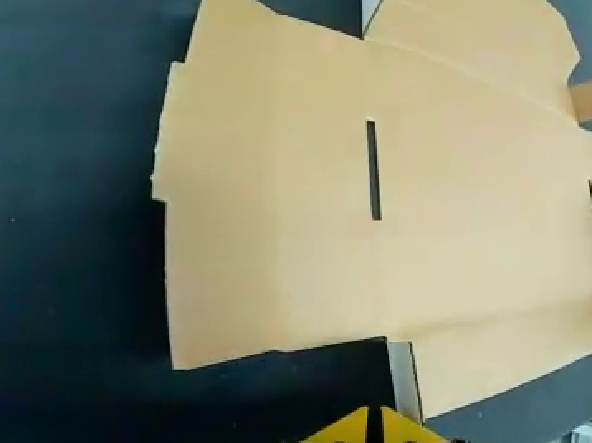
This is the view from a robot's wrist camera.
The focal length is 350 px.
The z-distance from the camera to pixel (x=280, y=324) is 11.5 centimetres.
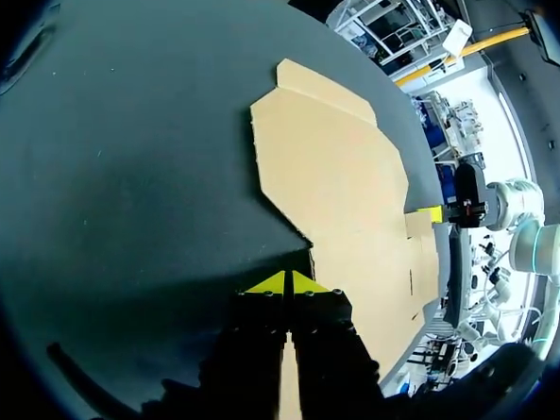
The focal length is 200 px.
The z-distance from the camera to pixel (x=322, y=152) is 16.5 centimetres.
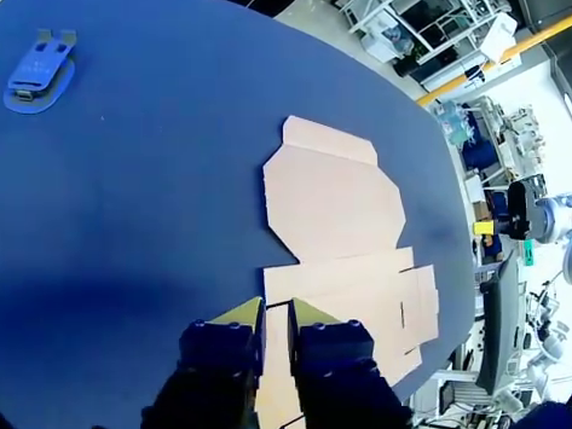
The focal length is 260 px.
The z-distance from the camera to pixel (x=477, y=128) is 330.8 centimetres.
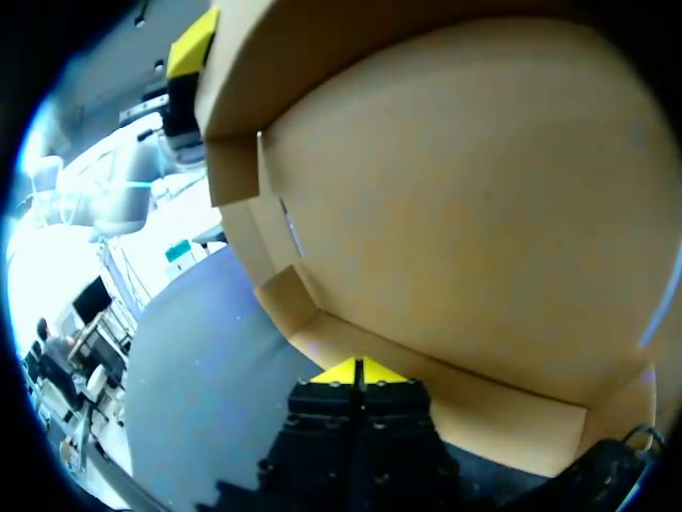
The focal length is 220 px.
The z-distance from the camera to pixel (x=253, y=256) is 18.4 centimetres.
